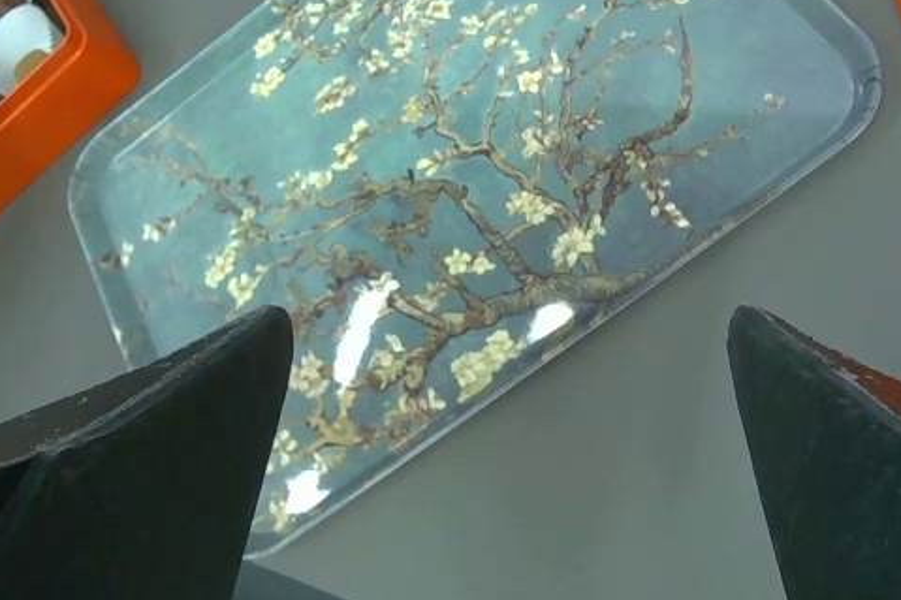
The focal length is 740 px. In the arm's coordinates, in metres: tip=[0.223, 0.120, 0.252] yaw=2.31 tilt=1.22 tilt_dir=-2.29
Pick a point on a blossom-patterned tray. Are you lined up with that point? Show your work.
Blossom-patterned tray: at (503, 110)
Where the gripper would land if lowered straight down: (645, 413)
Gap right in the picture ≈ -0.073 m
Gap up in the picture ≈ 0.174 m
Picture right, in the arm's axes = (cos(yaw), sin(yaw)) = (cos(2.31), sin(2.31)) = (-0.674, 0.739)
Picture up, in the arm's axes = (-sin(yaw), cos(yaw)) = (-0.739, -0.674)
Move = gap right * picture right + gap up * picture up = -0.073 * (-0.674, 0.739) + 0.174 * (-0.739, -0.674) = (-0.079, -0.171) m
Goal = tip + move = (0.223, 0.120) + (-0.079, -0.171) = (0.144, -0.051) m
Length of the move = sqrt((-0.079)^2 + (-0.171)^2) = 0.188 m
Lined up (within 0.02 m)? 0.188 >= 0.02, so no
